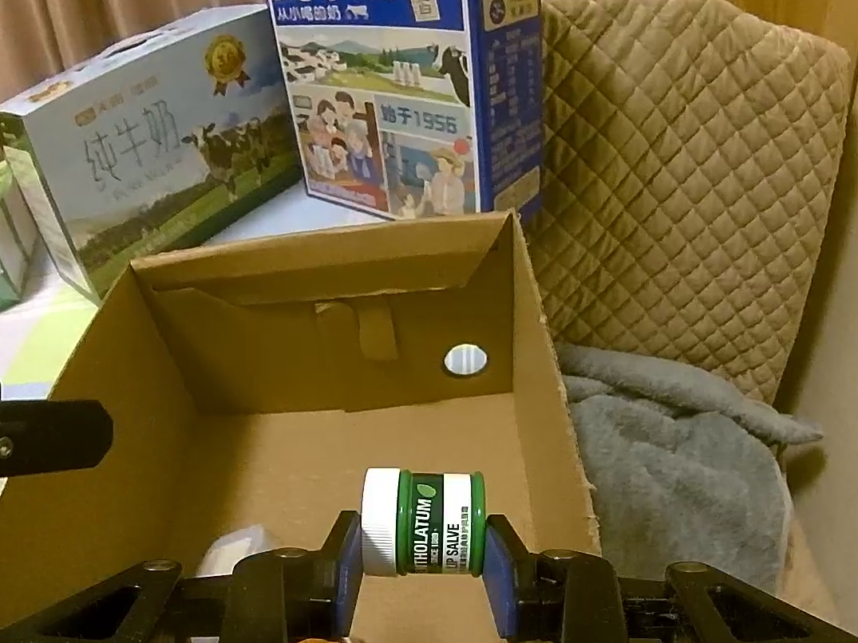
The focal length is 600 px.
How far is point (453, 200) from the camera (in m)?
0.469
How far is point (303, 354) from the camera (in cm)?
34.2
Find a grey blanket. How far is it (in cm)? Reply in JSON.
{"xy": [674, 447], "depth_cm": 61.3}
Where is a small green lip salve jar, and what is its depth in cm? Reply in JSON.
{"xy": [421, 522], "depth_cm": 13.7}
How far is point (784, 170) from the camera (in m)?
0.512
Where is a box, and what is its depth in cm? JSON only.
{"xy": [408, 14], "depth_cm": 37.3}
